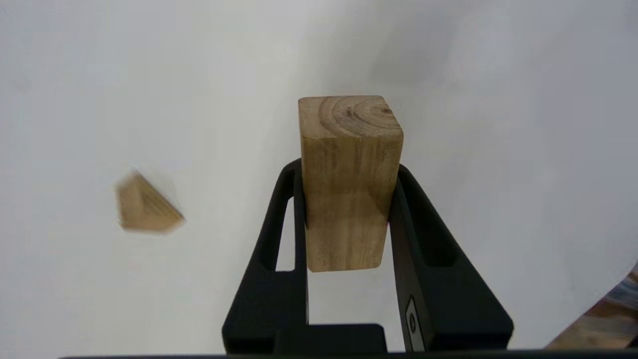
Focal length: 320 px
**Question:** What would the arched block at <348, 185> measure tip to tip, in mm?
**Answer:** I'd put the arched block at <348, 185> at 63 mm.

**Question:** Judging by the image, how wide do you think the arched block at <348, 185> is, in mm?
**Answer:** Approximately 28 mm.

**Question:** Who is nearer to the camera, the arched block at <348, 185> or the small triangular block at <147, 210>?
**Answer:** Should be the arched block.

